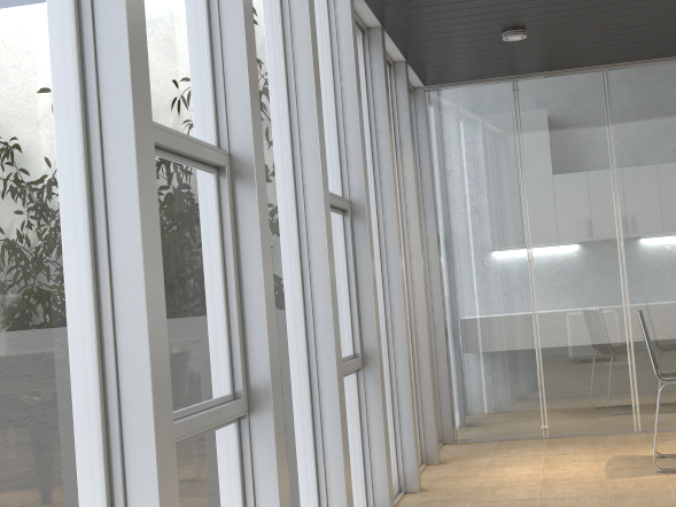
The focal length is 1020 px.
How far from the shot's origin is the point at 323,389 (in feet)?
13.3

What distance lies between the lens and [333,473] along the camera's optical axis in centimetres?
405

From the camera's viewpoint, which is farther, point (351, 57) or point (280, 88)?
point (351, 57)

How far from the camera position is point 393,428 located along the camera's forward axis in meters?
5.81

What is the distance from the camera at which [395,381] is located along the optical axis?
5836 mm

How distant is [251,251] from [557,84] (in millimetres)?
4877

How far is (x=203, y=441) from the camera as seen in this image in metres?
2.88

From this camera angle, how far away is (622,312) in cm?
738

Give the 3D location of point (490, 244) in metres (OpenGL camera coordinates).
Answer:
(1.14, 0.06, -7.57)

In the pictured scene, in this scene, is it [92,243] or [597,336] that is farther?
[597,336]

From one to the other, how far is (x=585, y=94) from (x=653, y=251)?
126 cm

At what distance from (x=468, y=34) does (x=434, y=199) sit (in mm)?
1779

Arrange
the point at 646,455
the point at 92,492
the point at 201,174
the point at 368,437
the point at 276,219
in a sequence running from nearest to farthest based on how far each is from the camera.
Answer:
the point at 92,492, the point at 201,174, the point at 276,219, the point at 368,437, the point at 646,455

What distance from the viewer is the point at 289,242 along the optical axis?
3.97 metres

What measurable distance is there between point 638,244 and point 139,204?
571cm

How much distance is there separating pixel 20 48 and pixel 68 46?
22cm

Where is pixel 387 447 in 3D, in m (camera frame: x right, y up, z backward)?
(0.24, -0.95, -4.97)

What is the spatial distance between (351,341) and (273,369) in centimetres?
173

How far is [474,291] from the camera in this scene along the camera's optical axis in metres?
7.60

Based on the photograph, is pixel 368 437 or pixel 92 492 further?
pixel 368 437

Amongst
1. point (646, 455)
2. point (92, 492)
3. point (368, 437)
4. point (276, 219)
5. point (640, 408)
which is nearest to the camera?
point (92, 492)

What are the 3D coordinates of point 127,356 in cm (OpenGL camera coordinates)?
(-47, -23, -230)

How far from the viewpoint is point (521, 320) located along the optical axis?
7490mm
